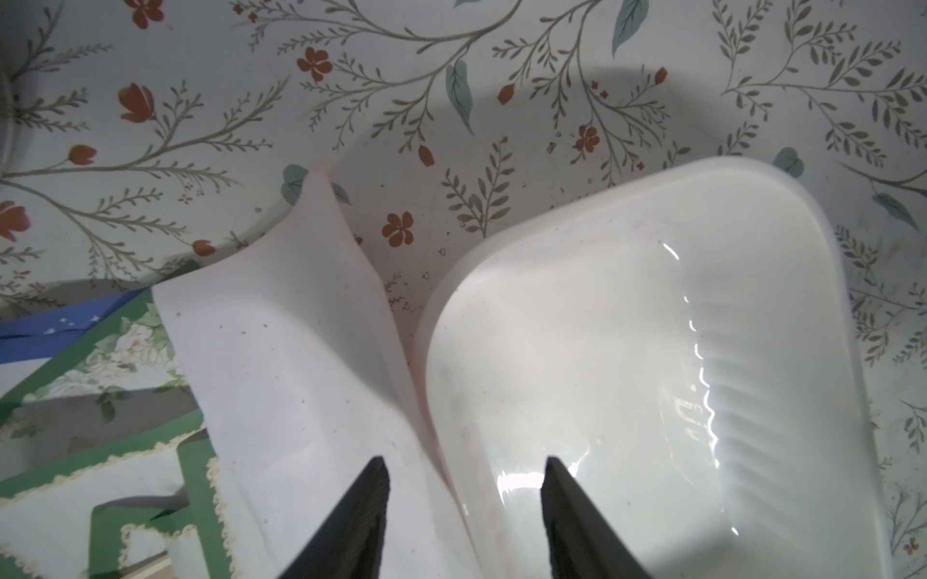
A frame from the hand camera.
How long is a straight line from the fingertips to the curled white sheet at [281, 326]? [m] About 0.117 m.
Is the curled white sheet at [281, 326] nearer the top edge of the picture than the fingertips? Yes.
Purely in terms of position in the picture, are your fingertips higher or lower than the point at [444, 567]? Higher.
